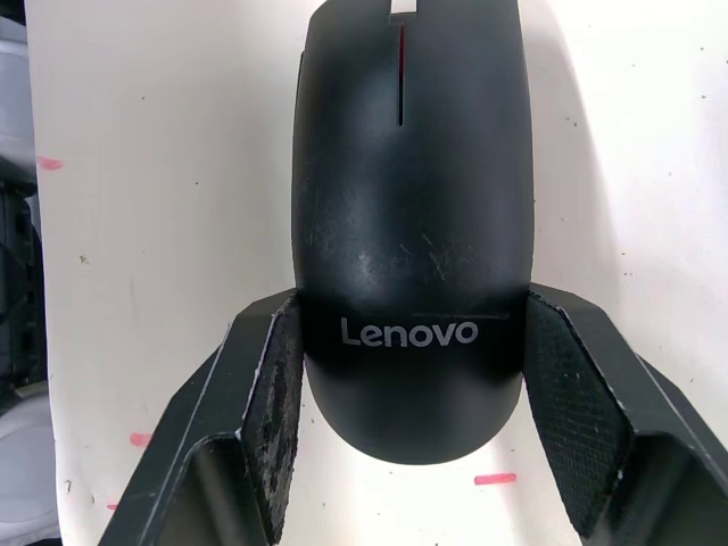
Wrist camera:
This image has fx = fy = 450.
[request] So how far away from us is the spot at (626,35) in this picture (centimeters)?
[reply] 11.9 cm
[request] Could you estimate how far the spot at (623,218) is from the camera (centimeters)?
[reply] 11.7 cm
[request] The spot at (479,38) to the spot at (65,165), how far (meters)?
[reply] 0.130 m
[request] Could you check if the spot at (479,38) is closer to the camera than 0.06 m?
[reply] no
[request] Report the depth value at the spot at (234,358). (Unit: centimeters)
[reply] 6.6 cm
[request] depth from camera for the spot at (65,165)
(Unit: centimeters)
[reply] 14.0 cm
